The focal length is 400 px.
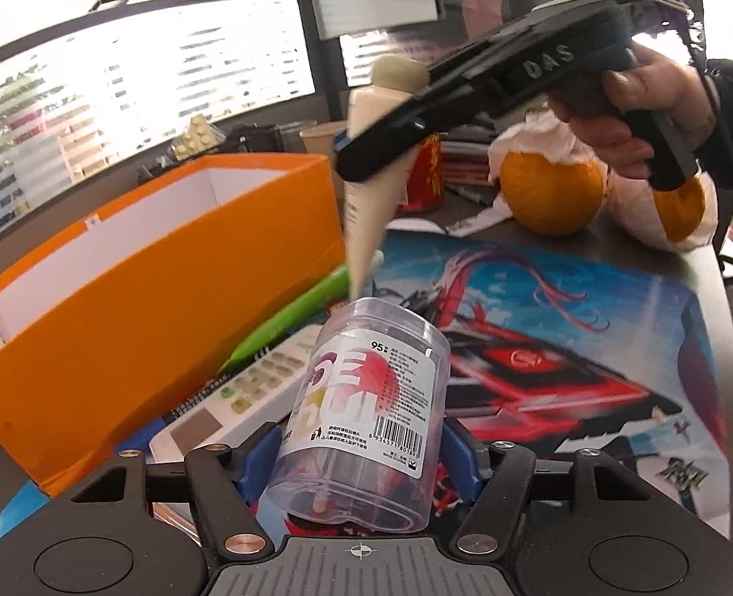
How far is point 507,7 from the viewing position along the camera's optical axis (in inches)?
17.46

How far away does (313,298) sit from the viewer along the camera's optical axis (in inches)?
11.29

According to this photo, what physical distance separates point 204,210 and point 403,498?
40.3 cm

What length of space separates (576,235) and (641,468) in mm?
263

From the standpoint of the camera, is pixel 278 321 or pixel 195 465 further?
pixel 278 321

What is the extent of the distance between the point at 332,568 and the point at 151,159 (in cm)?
54.7

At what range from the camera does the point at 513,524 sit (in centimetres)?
6.1

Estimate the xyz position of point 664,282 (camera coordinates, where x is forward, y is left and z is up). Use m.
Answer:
(0.279, -0.265, 0.020)

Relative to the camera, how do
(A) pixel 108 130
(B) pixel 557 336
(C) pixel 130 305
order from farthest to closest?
(A) pixel 108 130 > (B) pixel 557 336 > (C) pixel 130 305

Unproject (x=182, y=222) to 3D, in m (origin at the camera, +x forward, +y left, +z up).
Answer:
(0.399, 0.202, 0.087)

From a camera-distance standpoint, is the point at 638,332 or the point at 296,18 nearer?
the point at 638,332

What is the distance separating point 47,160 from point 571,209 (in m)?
0.573

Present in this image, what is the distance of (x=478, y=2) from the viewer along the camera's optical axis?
461 millimetres

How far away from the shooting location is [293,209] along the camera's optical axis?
0.911 feet

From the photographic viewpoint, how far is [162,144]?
0.461 metres

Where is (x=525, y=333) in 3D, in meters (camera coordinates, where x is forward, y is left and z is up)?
(0.255, -0.109, -0.023)

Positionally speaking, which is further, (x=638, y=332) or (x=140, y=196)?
(x=140, y=196)

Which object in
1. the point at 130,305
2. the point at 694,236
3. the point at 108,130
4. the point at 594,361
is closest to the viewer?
the point at 130,305

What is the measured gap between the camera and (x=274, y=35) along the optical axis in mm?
555

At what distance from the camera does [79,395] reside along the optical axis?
0.180 m

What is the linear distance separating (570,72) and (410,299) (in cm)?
21.0

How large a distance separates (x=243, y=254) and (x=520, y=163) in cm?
24.2

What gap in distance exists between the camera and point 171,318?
22.1cm
